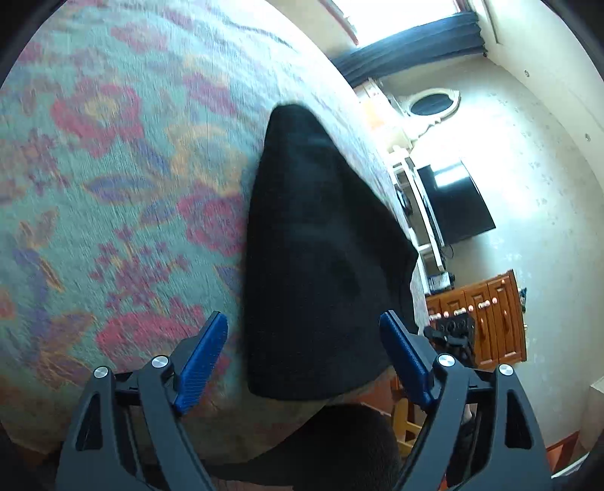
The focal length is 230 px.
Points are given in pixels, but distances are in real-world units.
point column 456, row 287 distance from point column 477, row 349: 71.5cm
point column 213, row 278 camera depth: 13.6cm
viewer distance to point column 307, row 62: 61.3cm
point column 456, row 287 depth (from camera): 173.7cm
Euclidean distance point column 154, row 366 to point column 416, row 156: 287.7cm
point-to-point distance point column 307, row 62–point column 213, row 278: 84.5cm
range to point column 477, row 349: 114.5cm
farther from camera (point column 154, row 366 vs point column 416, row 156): point column 416, row 156
